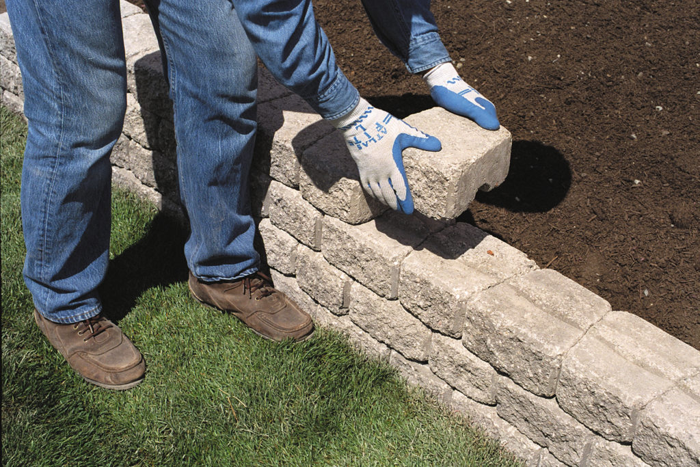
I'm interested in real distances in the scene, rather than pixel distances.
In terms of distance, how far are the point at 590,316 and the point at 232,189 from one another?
4.78 feet

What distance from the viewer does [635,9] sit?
366 cm

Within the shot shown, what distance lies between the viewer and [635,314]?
2666mm

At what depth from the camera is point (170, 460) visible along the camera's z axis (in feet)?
7.63

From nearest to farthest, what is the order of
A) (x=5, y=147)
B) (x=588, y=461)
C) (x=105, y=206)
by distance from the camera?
(x=588, y=461), (x=105, y=206), (x=5, y=147)

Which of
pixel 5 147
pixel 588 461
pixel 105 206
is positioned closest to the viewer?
pixel 588 461

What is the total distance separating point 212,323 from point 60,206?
33.0 inches

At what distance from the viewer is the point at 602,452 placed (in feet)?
6.91

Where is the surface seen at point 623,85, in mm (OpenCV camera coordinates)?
(1446, -783, 3340)

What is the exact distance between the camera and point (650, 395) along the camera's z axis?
1946 millimetres

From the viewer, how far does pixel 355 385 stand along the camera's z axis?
2.60m

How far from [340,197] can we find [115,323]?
1.21 m

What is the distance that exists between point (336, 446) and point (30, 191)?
4.93 ft

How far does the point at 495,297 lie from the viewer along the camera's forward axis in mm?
2307

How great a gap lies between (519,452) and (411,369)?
21.1 inches

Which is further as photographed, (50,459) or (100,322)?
(100,322)

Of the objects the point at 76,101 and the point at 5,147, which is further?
the point at 5,147

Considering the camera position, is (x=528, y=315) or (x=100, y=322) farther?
(x=100, y=322)

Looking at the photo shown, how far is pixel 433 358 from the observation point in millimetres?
2555

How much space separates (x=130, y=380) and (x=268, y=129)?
119cm

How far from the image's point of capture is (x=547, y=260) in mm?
2875

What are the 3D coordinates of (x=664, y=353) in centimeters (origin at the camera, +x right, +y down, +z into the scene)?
(104, 40, 210)

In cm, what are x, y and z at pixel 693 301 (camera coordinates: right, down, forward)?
(142, 28, 261)
